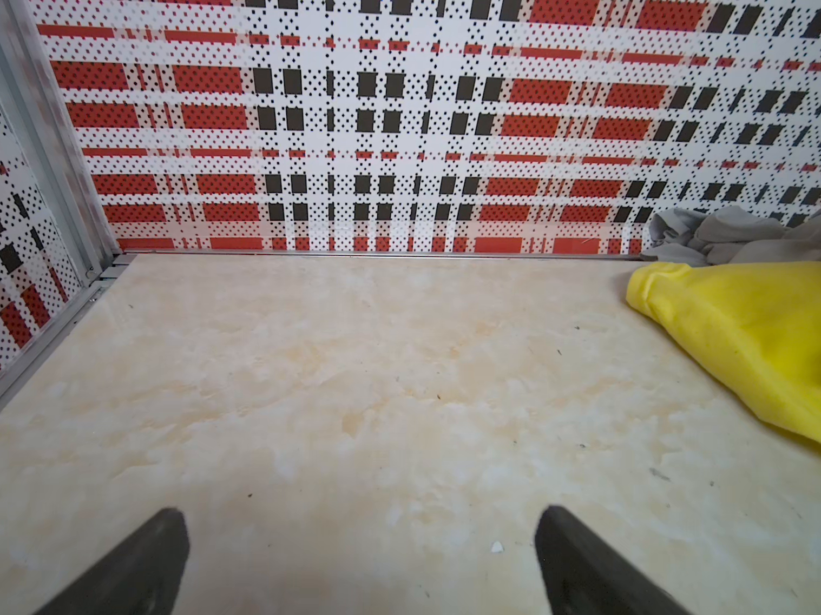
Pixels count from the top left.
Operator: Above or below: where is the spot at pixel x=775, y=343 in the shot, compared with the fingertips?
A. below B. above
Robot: B
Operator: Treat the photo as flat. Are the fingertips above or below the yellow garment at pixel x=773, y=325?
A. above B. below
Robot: B
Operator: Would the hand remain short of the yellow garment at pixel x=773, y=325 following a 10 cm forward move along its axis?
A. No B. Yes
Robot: B
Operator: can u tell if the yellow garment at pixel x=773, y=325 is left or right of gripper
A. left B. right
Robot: B
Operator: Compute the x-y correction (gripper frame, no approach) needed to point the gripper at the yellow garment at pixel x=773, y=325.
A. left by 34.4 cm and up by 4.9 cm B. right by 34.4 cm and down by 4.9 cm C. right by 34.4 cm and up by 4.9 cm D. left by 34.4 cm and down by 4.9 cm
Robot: B
